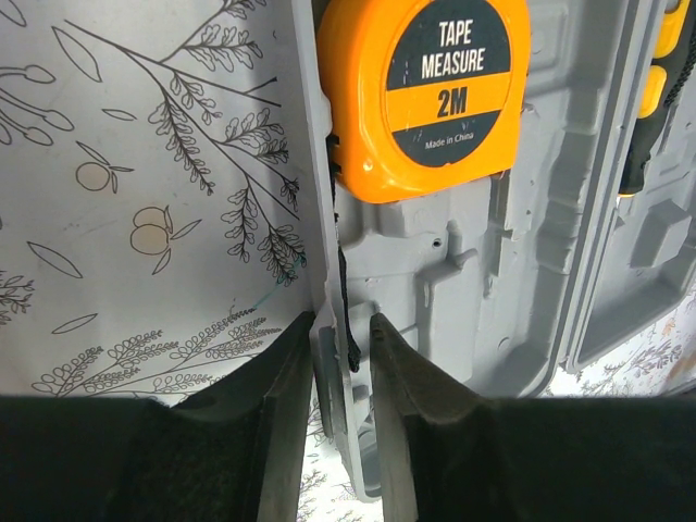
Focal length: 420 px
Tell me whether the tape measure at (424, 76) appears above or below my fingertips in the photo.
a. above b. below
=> a. above
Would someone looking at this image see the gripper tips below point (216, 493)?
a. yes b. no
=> b. no
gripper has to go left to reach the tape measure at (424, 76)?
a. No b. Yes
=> a. No
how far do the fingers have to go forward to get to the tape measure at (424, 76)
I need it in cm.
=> 1.8cm
